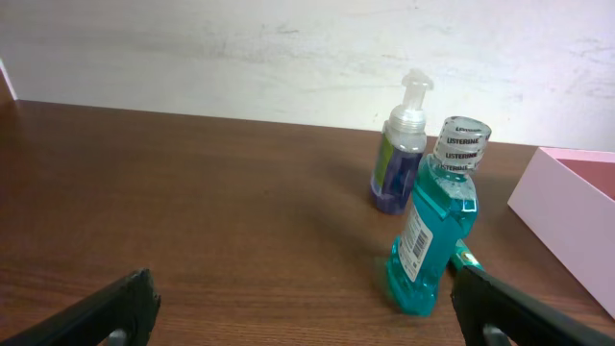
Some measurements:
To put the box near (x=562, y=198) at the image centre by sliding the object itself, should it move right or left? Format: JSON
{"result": "left"}
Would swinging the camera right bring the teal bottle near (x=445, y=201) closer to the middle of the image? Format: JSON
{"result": "yes"}
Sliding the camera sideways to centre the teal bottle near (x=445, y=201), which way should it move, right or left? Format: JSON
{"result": "right"}
